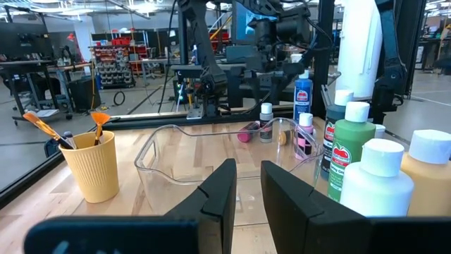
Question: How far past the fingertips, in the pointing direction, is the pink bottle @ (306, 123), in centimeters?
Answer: 37.1 cm

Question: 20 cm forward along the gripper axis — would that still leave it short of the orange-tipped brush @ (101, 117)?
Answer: yes

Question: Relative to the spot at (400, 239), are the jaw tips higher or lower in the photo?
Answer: higher

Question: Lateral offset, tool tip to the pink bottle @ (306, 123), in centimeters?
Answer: right: 15.8 cm

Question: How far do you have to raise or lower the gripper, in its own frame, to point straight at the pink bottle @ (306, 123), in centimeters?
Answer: down: 10.2 cm

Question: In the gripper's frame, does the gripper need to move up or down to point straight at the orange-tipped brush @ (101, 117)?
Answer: down

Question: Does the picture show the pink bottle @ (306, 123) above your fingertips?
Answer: yes

